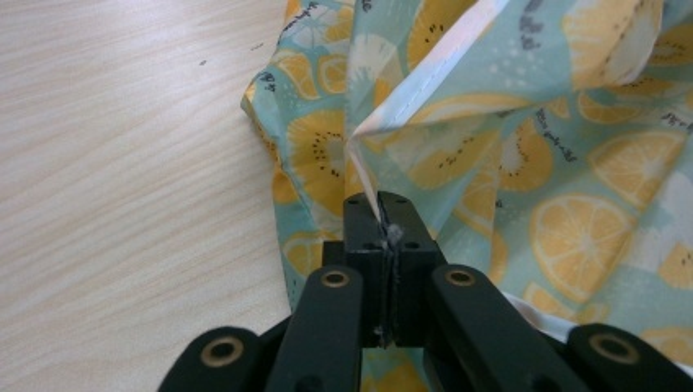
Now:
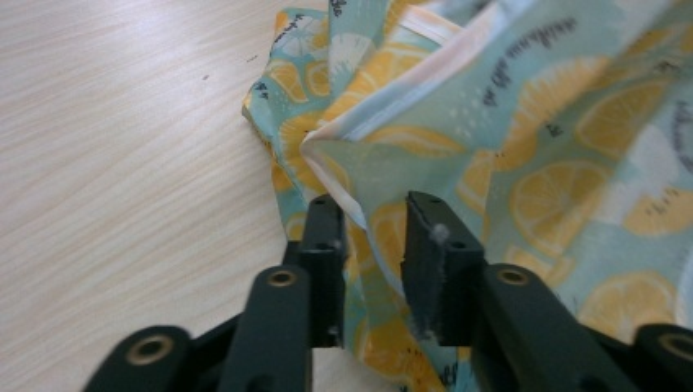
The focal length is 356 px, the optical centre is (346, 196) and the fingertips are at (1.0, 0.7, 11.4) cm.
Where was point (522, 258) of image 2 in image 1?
[542, 298]
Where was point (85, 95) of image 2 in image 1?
[63, 71]
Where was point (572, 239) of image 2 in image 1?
[599, 283]
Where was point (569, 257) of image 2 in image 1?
[602, 303]
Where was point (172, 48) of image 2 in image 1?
[167, 27]
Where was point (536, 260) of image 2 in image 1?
[557, 302]
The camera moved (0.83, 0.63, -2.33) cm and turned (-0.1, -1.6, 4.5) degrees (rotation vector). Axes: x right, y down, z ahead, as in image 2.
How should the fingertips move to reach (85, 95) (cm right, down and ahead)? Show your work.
Same point in image 1: (63, 71)
Lens distortion: small
Corrected for the turn = (63, 71) rotated by (0.1, 1.6, -4.5) degrees = (70, 95)
Disparity in x = 70 − 85 = -15 px
Pixels from centre = 70 − 346 = -276 px
Depth = (focal length × move right − pixels from centre × move ahead) ÷ disparity = (356 × 0.83 − (-276) × (-2.33)) ÷ (-15) = (295.48 − 643.08) ÷ (-15) = -347.6 ÷ (-15) = 23.2 cm
Right of the camera ≈ -17.2 cm
Down from the camera ≈ -6.7 cm
Offset = (right, down, depth) − fingertips = (-17.2, -6.7, 23.2) − (1.0, 0.7, 11.4) = (-18.2, -7.4, 11.8) cm
Would closing now pinch that exact spot? no
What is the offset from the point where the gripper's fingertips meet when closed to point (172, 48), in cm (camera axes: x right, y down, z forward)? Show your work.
Same point in image 1: (167, 27)
Lens distortion: small
Corrected for the turn = (167, 27) rotated by (0.1, 1.6, -4.5) degrees = (167, 43)
Disparity in x = 167 − 172 = -5 px, too small to triangulate
Depth by eye ≈ 25.1 cm
Right of the camera ≈ -12.4 cm
Down from the camera ≈ -10.6 cm
Offset = (right, down, depth) − fingertips = (-12.4, -10.6, 25.1) − (1.0, 0.7, 11.4) = (-13.4, -11.3, 13.7) cm
Would closing now pinch that exact spot? no
